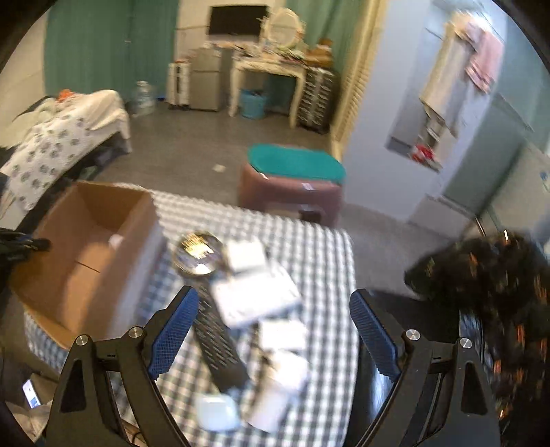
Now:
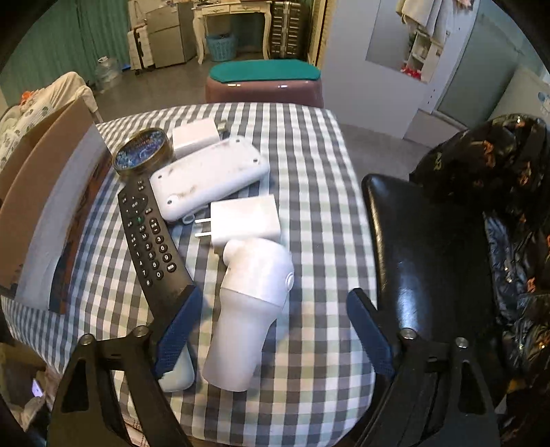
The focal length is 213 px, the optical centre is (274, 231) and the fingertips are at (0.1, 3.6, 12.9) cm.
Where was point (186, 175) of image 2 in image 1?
[244, 296]
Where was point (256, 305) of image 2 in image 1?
[284, 388]
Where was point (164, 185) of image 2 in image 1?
[227, 301]
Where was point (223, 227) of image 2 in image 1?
[270, 341]
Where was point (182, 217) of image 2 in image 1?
[240, 327]
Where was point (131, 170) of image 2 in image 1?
[194, 275]
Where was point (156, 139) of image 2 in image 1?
[213, 247]
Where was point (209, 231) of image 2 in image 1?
[257, 338]
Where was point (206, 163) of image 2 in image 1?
[258, 290]
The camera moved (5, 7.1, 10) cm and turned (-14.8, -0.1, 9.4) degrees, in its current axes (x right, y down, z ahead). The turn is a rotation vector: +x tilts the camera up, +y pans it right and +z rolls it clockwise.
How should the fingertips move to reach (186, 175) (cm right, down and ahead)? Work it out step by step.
Same point in image 1: (244, 296)
Lens distortion: too large to triangulate
Depth ≈ 17.6 cm
Right of the camera ≈ -8.0 cm
Down from the camera ≈ -5.1 cm
Offset = (right, down, depth) - fingertips = (-8.0, -5.1, 17.6) - (0.1, 3.6, 12.9) = (-8.1, -8.7, 4.7) cm
If I closed now, would that point be between the fingertips? no
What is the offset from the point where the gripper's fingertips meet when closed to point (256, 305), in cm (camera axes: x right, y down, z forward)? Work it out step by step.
Same point in image 1: (284, 388)
Lens distortion: too large to triangulate
Depth ≈ 11.5 cm
Right of the camera ≈ -1.0 cm
Down from the camera ≈ 4.2 cm
Offset = (right, down, depth) - fingertips = (-1.0, 4.2, 11.5) - (0.1, 3.6, 12.9) = (-1.1, 0.6, -1.4) cm
If I closed now, would that point be between the fingertips? yes
